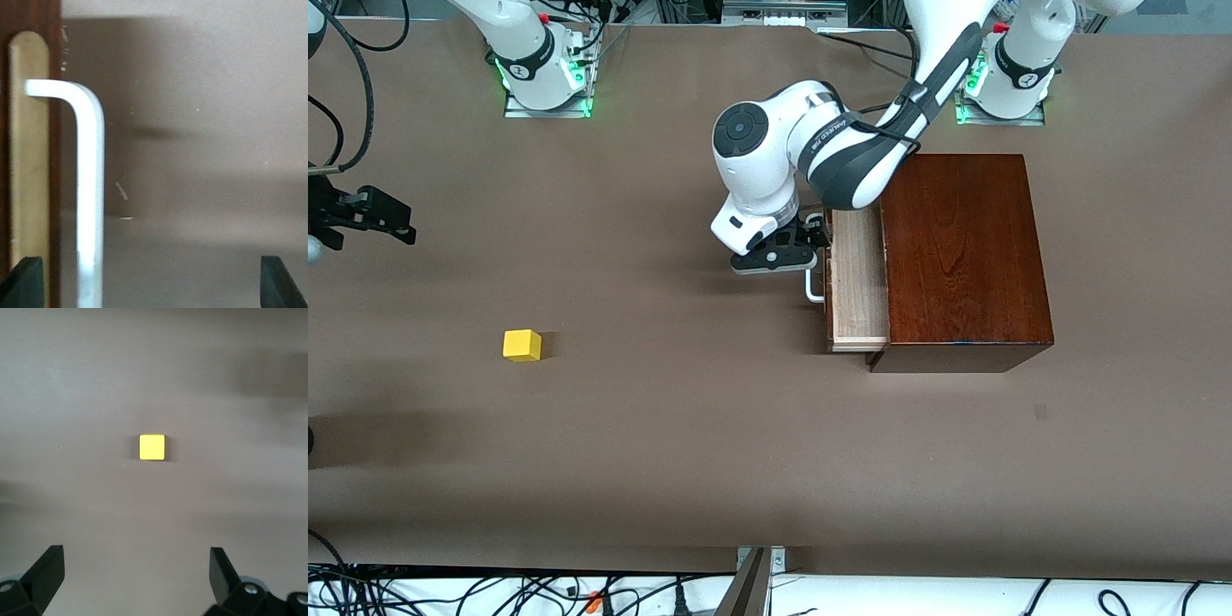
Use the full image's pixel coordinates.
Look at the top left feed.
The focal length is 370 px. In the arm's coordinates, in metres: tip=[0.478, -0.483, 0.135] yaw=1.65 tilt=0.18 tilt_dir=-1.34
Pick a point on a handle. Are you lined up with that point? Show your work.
Handle: pixel (89, 207)
Going straight down, the gripper lands at: (194, 179)
Error right in the picture ≈ -0.022 m
Error up in the picture ≈ 0.031 m, ignoring height (the point only appears below the landing spot because of the viewpoint)
Picture right, in the arm's axes = (cos(yaw), sin(yaw)) = (cos(1.65), sin(1.65)) = (-0.079, 0.997)
Picture up, in the arm's axes = (-sin(yaw), cos(yaw)) = (-0.997, -0.079)
Move = error right * picture right + error up * picture up = -0.022 * (-0.079, 0.997) + 0.031 * (-0.997, -0.079) = (-0.029, -0.024) m
Target = tip + move = (0.478, -0.483) + (-0.029, -0.024) = (0.449, -0.507) m
Length of the move = sqrt((-0.029)^2 + (-0.024)^2) = 0.038 m
Lined up (within 0.02 m)? 0.038 >= 0.02, so no
